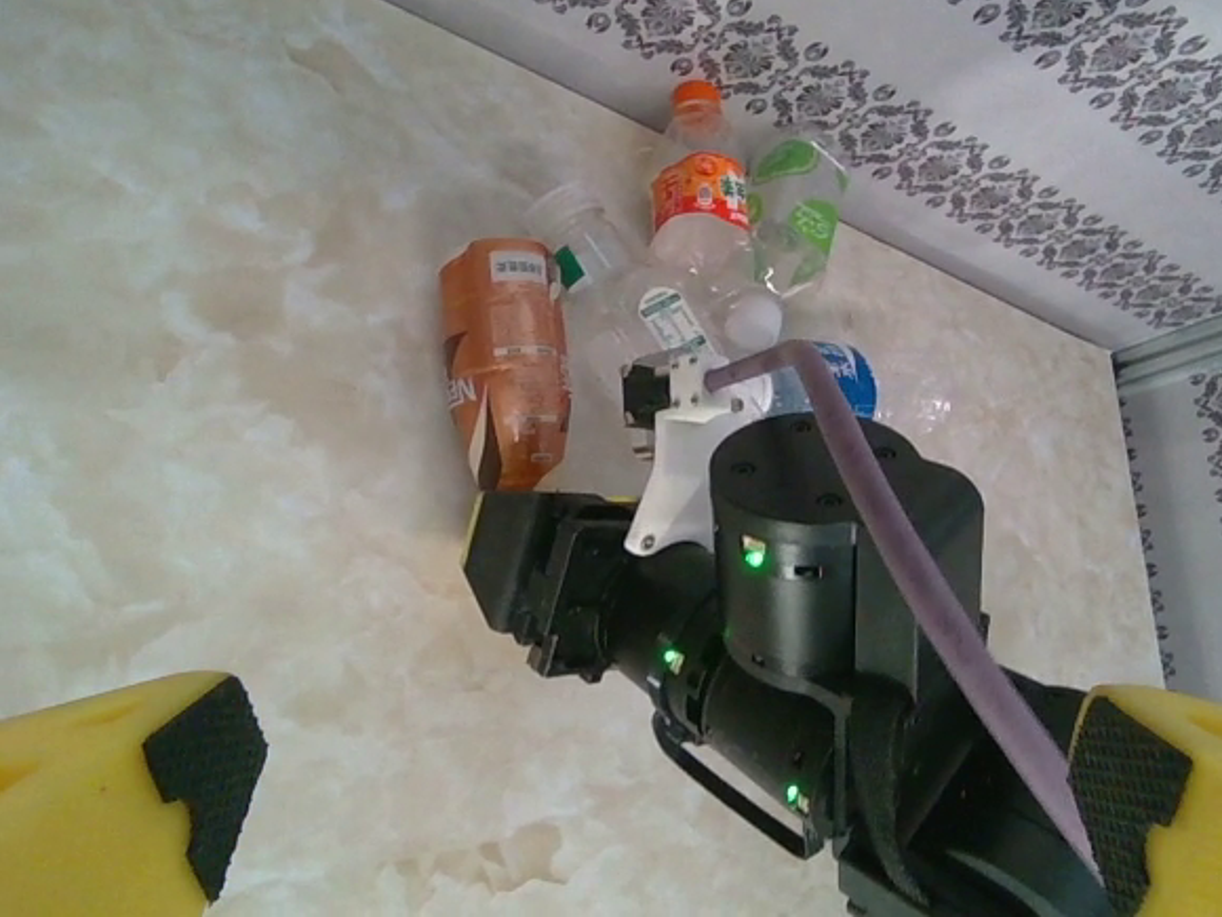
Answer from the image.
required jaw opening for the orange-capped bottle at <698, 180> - 53 millimetres
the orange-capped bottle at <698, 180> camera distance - 473 millimetres
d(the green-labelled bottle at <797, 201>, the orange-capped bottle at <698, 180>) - 74 millimetres
